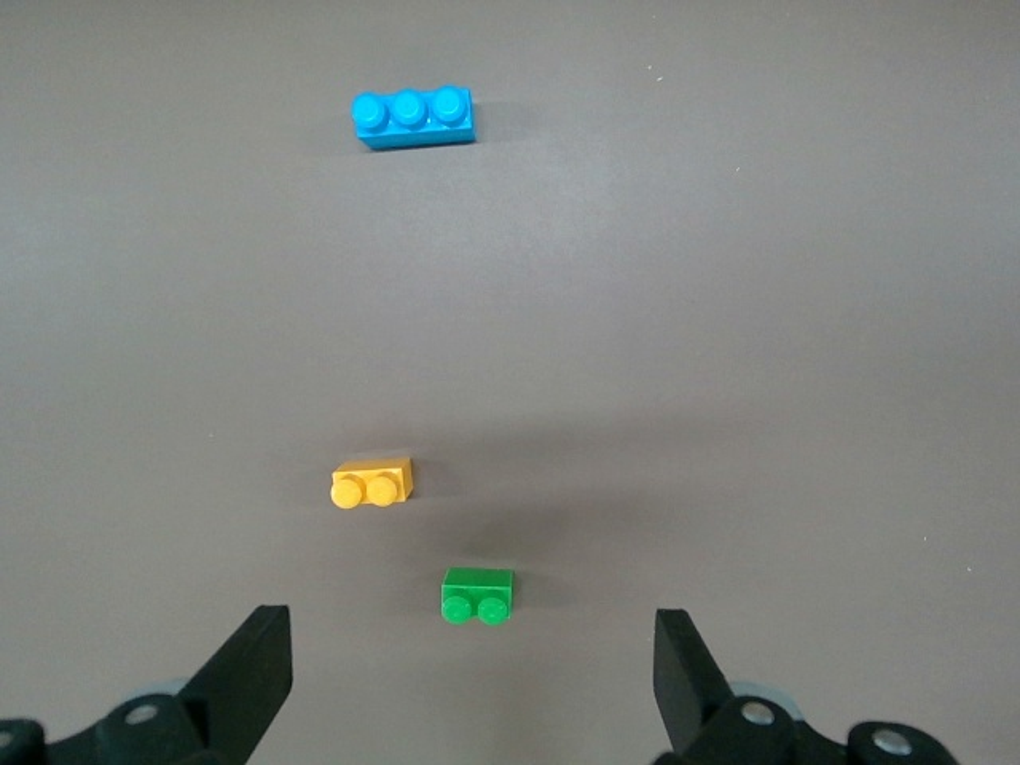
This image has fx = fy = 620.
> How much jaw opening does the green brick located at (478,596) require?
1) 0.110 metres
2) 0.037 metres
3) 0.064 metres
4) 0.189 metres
3
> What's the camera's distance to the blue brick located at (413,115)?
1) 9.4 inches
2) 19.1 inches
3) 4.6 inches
2
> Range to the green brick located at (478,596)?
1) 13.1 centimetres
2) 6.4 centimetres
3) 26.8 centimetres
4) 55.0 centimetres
4
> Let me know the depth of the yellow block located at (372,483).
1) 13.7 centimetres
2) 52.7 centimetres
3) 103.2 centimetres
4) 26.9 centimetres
2
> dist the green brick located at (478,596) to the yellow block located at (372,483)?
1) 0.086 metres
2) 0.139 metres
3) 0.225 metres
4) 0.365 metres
2
